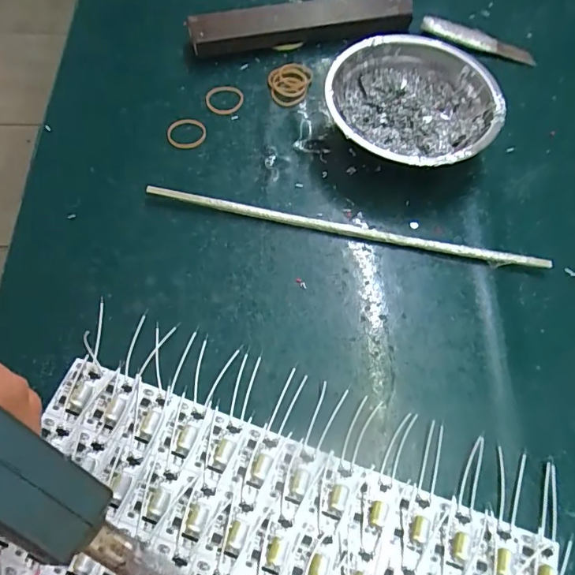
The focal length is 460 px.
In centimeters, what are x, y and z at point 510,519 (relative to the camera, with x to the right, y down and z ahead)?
(12.1, 12.6, 24.8)

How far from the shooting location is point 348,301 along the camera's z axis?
303 mm

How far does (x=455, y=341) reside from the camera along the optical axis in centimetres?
29.2

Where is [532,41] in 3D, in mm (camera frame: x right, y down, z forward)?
(226, -226, 422)

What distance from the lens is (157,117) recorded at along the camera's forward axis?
367 mm

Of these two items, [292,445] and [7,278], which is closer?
[292,445]

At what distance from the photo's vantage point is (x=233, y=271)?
1.015ft

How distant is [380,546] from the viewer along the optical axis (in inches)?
9.44

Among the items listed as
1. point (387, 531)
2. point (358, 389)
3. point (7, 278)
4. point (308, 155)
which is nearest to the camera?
point (387, 531)

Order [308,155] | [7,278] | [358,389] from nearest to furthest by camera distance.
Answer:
[358,389] < [7,278] < [308,155]

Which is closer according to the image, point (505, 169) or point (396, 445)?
point (396, 445)

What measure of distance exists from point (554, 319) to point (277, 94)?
0.272 metres

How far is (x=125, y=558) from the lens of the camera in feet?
0.553

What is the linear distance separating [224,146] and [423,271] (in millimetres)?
179

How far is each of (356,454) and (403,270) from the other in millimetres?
126

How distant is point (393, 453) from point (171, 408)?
5.14 inches

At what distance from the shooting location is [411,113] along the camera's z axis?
1.209 feet

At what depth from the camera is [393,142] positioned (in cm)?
35.3

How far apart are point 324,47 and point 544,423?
0.345m

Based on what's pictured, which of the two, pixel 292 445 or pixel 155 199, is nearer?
pixel 292 445

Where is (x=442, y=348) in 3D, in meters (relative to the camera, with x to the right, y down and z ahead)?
(0.098, 0.039, 0.290)

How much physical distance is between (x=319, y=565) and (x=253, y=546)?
35mm

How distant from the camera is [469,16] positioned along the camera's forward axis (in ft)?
1.416
